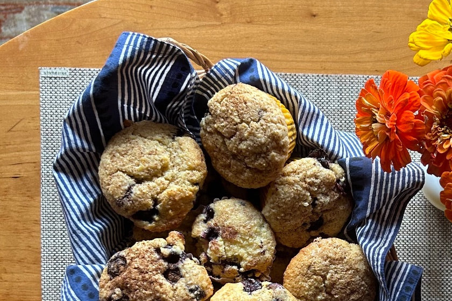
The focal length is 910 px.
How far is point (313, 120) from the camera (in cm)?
74.3
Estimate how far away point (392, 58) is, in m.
0.823
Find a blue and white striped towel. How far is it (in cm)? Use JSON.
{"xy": [370, 226], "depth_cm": 73.9}
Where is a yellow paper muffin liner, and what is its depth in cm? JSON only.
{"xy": [290, 126], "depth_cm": 73.0}
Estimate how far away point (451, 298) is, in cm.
83.6
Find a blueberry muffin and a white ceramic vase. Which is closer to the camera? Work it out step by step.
Blueberry muffin: pixel (154, 291), depth ≈ 69.0 cm
White ceramic vase: pixel (432, 189), depth ≈ 78.3 cm
Depths: 69.0 < 78.3
Closer to the camera: blueberry muffin
